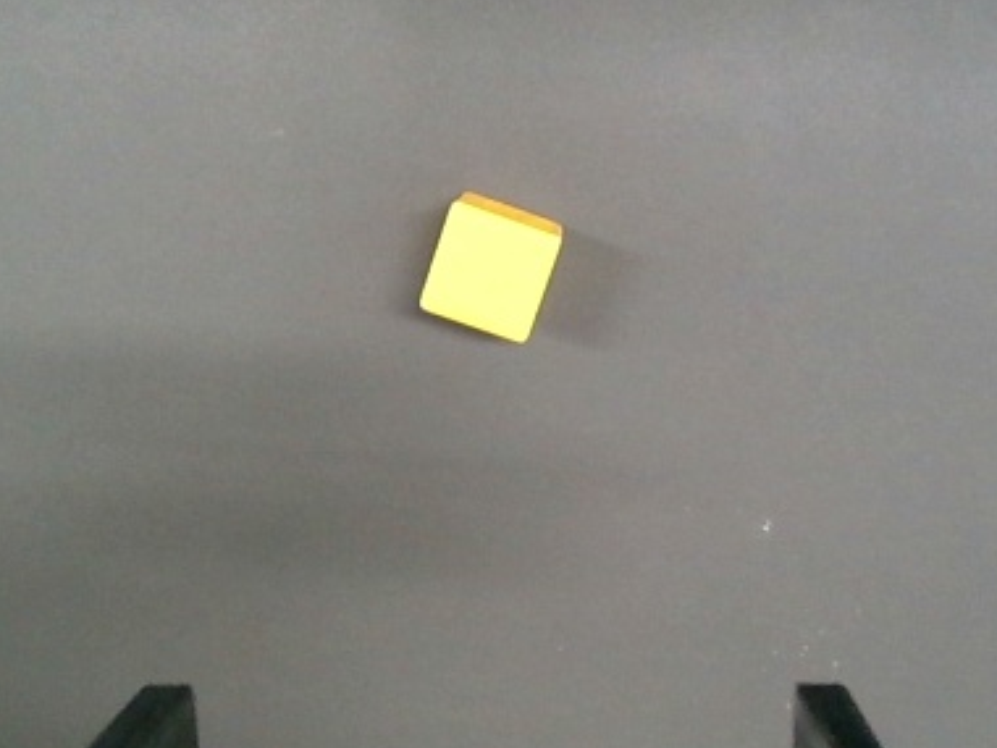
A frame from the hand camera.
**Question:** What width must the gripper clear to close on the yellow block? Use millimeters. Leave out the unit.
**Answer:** 50

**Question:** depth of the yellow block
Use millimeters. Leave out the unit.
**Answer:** 441

